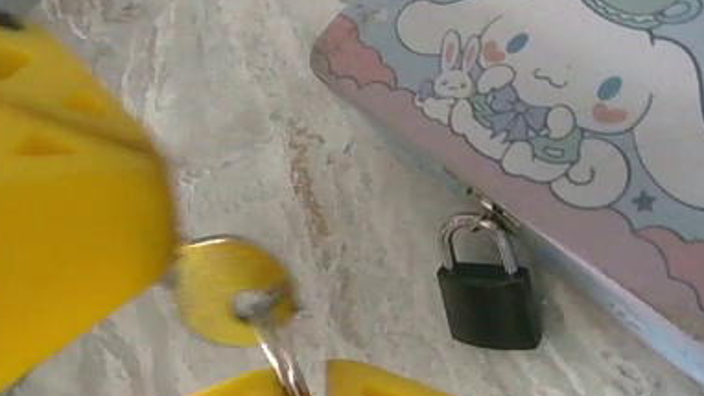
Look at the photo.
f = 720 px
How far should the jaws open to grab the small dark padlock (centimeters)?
3 cm.
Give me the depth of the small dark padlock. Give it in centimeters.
24 cm.
